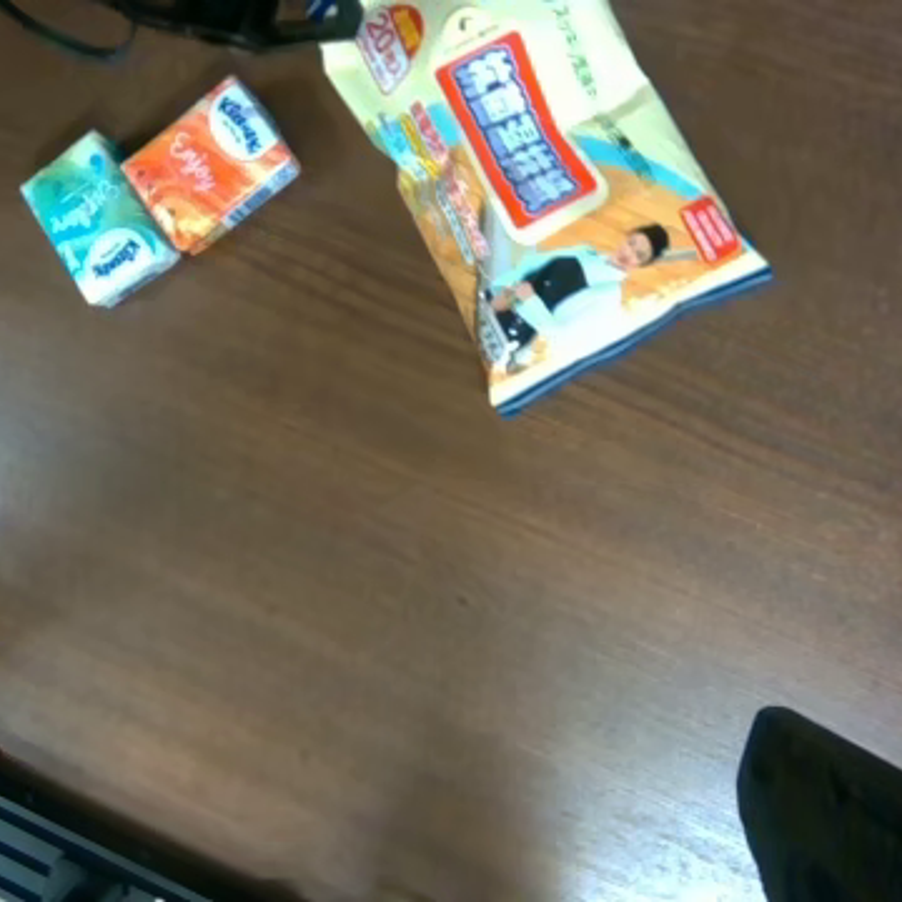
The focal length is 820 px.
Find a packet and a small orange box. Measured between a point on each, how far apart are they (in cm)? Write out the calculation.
Packet: pixel (565, 204), depth ≈ 37.3 cm
Small orange box: pixel (214, 164), depth ≈ 40.5 cm
Difference across the image ≈ 16.9 cm
Depth difference = 40.5 − 37.3 = 3.2 cm
Straight-line distance = √(difference across the image² + depth difference²) = √(16.9² + 3.2²) = 17.2 cm
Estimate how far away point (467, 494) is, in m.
0.419
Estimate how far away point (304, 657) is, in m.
0.441
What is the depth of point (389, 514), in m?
0.427
